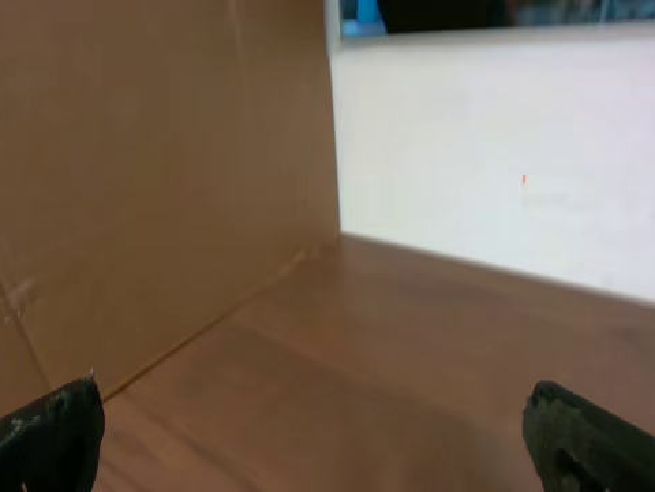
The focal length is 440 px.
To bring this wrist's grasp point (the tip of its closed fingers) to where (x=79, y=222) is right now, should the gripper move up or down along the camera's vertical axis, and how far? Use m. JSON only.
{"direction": "up", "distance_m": 0.061}

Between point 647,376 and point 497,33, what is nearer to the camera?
point 647,376

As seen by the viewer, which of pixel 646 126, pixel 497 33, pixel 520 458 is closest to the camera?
pixel 520 458

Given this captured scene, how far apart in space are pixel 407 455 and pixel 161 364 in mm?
359

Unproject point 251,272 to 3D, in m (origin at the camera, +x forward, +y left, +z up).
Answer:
(0.742, 0.128, -0.045)

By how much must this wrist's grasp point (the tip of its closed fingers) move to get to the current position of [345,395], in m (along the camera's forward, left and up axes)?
(0.455, -0.026, -0.151)

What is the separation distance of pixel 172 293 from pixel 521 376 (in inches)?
18.64

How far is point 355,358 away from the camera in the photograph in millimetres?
607

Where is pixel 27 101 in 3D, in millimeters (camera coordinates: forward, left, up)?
(416, 290, 139)

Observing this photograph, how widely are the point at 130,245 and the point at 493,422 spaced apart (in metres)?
0.477

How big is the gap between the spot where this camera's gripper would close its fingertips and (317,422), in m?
0.453

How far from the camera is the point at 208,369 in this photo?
1.993 ft

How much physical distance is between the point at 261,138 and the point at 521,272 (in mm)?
489

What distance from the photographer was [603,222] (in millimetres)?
660

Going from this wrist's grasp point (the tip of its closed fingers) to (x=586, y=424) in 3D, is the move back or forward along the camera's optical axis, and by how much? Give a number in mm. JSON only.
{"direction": "back", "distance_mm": 19}

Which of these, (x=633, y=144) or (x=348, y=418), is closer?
(x=348, y=418)

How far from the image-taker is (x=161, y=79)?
0.526 metres

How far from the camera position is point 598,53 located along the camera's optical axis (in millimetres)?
581

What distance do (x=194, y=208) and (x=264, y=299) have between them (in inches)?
8.45

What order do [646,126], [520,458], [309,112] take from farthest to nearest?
1. [309,112]
2. [646,126]
3. [520,458]

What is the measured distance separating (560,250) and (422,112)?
314 millimetres

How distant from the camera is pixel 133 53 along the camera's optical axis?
0.489 meters

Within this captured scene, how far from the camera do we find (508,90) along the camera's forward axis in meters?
0.657

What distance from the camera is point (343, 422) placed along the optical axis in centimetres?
51.2

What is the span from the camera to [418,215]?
32.68 inches

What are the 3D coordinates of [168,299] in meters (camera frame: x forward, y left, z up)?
(0.612, 0.222, -0.075)

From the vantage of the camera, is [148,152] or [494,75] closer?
[148,152]
